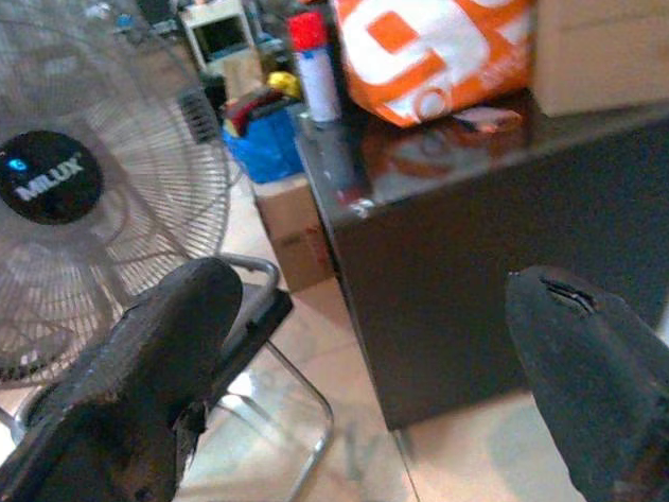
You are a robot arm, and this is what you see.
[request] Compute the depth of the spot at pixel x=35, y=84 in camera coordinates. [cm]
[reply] 39 cm
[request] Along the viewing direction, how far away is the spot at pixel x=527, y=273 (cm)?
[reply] 9 cm
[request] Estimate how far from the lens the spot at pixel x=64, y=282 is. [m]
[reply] 0.44 m
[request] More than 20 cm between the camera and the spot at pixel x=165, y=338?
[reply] No
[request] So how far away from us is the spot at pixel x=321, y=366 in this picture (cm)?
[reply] 94 cm
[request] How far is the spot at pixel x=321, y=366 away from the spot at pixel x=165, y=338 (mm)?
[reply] 900 mm
